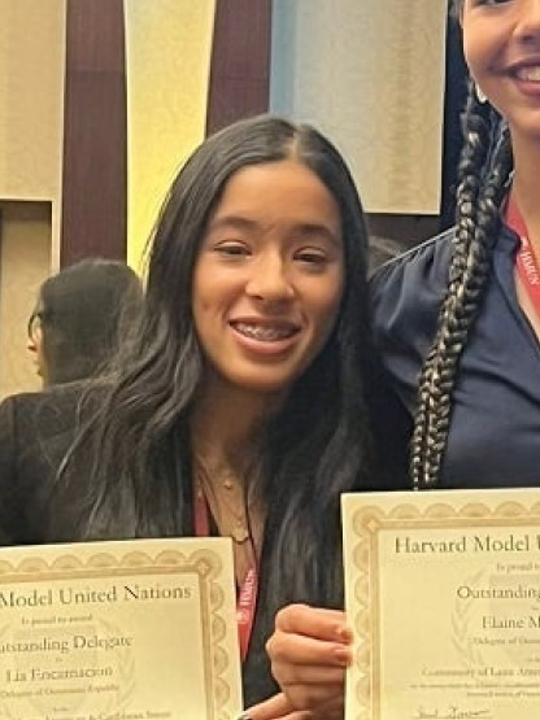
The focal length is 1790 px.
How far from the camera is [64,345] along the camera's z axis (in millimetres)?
2728

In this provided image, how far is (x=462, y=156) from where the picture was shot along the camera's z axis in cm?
172

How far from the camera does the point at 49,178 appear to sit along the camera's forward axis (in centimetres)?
741

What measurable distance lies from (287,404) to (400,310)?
159 millimetres

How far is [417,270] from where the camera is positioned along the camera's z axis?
170 cm

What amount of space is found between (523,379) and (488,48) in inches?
11.5

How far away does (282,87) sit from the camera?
23.8 feet

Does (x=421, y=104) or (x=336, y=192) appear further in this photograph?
(x=421, y=104)

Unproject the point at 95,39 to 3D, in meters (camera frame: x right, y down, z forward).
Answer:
(-0.66, -1.21, 6.80)

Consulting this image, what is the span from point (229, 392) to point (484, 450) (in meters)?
0.33

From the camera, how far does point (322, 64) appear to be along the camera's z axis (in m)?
7.31

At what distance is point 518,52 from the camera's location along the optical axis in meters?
1.54

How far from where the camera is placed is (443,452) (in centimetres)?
156

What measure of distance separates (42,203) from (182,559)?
5.91 metres

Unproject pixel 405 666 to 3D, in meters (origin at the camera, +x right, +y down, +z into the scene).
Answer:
(0.12, 0.27, 1.56)

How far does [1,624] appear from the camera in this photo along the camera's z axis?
5.43ft

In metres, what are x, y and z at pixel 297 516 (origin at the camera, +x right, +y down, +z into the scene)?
(0.03, 0.15, 1.70)

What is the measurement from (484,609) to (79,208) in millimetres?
5393

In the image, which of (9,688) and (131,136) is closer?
(9,688)

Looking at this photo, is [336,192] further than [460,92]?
No

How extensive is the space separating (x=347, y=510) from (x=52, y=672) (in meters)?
0.33
